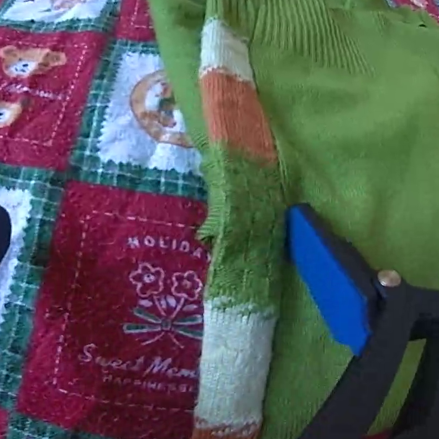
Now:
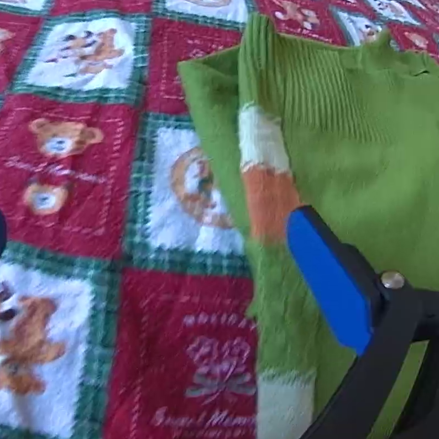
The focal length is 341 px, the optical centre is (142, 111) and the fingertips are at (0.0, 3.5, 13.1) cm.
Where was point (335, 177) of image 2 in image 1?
[307, 96]
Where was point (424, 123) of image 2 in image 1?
[418, 66]
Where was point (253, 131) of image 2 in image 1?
[214, 41]
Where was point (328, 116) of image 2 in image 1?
[304, 43]
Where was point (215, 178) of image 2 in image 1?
[176, 96]
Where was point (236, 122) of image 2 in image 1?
[200, 40]
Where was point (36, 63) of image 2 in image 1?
[14, 3]
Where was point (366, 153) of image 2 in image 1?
[346, 81]
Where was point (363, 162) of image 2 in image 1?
[342, 88]
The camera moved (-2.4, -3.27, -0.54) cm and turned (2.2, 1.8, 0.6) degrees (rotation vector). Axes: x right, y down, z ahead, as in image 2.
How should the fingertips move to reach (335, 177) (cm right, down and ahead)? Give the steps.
In image 1: (307, 96)
Lens distortion: too large to triangulate
Depth: about 13.7 cm
Right of the camera: about 8.9 cm
Down from the camera: about 3.0 cm
From the fingertips = (right, down, depth) - fingertips = (8.9, 3.0, 13.7) - (0.0, 3.5, 13.1) = (8.9, -0.5, 0.6) cm
Between the fingers? no
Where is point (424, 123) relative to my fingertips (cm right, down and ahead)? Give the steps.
In image 1: (418, 66)
Lens distortion: too large to triangulate
Depth: about 18.3 cm
Right of the camera: about 20.4 cm
Down from the camera: about 0.8 cm
From the fingertips = (right, down, depth) - fingertips = (20.4, 0.8, 18.3) - (0.0, 3.5, 13.1) = (20.4, -2.7, 5.2) cm
Between the fingers? no
